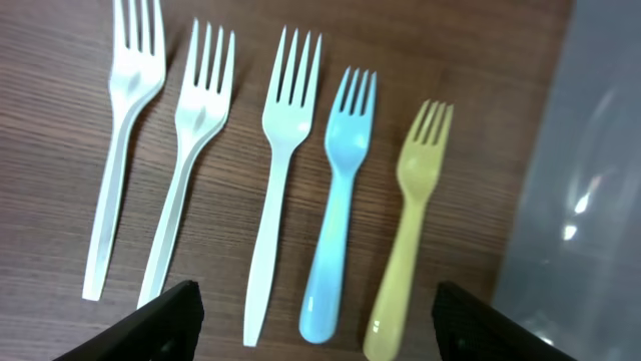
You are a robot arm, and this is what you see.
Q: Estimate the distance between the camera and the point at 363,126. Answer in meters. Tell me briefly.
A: Maybe 0.19 metres.
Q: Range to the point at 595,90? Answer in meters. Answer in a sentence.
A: The point at 595,90 sits about 0.21 metres away.
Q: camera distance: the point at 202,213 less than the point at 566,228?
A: Yes
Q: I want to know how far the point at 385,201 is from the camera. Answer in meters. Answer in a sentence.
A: It's roughly 0.20 metres from the lens.
